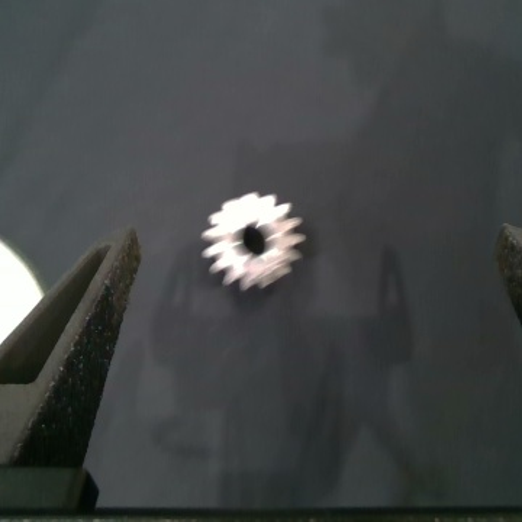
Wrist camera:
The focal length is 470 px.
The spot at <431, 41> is 0.0 inches above the table.
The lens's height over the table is 9.5 inches.
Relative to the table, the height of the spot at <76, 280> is 5.4 inches.
